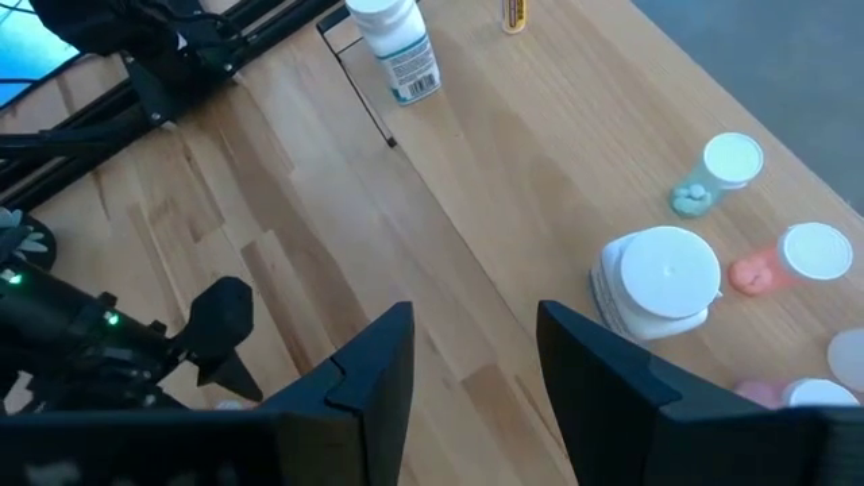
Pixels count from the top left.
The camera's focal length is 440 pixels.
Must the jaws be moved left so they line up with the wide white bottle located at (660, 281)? no
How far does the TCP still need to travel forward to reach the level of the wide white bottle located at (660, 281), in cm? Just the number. 6.7
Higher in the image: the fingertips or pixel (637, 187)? pixel (637, 187)
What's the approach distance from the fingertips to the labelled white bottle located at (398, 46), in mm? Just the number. 195
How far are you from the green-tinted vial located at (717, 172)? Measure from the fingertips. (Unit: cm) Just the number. 16.4
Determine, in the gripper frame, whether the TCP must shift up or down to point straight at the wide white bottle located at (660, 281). down
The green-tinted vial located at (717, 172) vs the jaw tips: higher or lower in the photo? higher
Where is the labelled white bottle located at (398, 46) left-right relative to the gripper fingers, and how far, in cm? left 3.7
